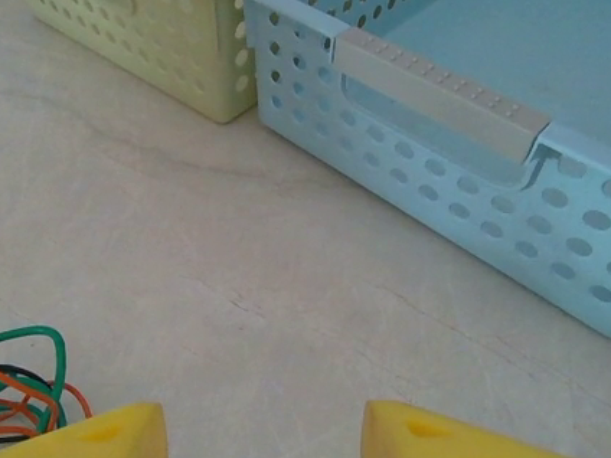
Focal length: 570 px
Estimate the camera's range to the green basket at (131, 2). -> about 274 mm
farther from camera: the spot at pixel (261, 280) than the spot at pixel (402, 408)? True or false? -> true
Calculate the distance from the spot at pixel (150, 438) to the green basket at (131, 2). -> about 248 mm
Does the camera see the spot at pixel (46, 232) from a shorter distance than the spot at pixel (556, 75)? True or false? -> true
From the camera's point of view, is the spot at pixel (150, 438) or the spot at pixel (372, 365) farther away? -> the spot at pixel (372, 365)
What's the as-the-crow-flies distance from the spot at pixel (556, 75) to the spot at pixel (46, 232)? -> about 291 mm
